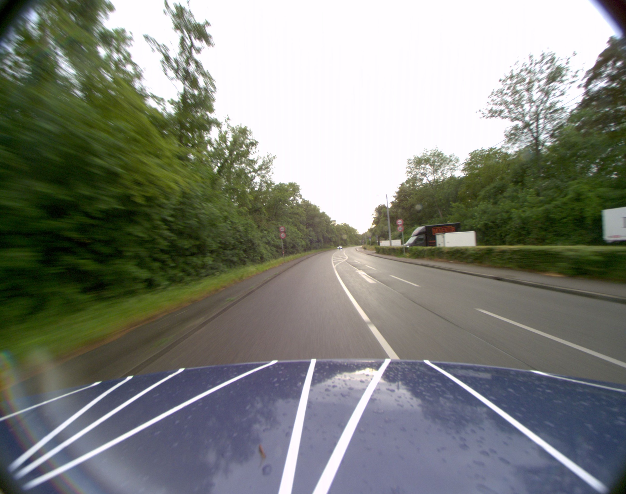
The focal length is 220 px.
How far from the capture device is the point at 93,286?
6.12 m

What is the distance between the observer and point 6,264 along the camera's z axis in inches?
157

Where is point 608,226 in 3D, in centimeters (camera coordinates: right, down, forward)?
(2209, -173, 1652)

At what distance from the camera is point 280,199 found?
1316 inches

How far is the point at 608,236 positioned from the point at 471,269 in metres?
15.4

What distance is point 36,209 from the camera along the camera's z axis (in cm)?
420

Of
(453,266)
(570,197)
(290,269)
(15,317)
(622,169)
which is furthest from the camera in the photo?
(622,169)

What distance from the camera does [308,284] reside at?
32.3 feet

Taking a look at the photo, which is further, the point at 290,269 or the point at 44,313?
the point at 290,269

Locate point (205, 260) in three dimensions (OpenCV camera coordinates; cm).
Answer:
(-522, 51, 1054)

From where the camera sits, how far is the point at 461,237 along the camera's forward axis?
18517mm

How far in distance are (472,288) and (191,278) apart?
1139 centimetres

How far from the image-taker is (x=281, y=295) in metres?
7.76

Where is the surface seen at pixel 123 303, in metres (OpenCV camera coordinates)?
(-6.15, 1.74, 7.08)

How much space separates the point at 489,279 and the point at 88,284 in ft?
44.2

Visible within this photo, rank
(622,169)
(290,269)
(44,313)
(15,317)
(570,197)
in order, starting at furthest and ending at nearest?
(622,169)
(570,197)
(290,269)
(44,313)
(15,317)

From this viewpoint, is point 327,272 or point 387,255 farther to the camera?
point 387,255

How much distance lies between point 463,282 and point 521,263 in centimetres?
261

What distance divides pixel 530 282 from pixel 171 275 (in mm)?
13025

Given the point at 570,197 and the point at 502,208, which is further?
the point at 502,208

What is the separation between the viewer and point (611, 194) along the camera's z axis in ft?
58.7

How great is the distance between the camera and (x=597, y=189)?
18.9m

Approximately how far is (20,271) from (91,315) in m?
2.13
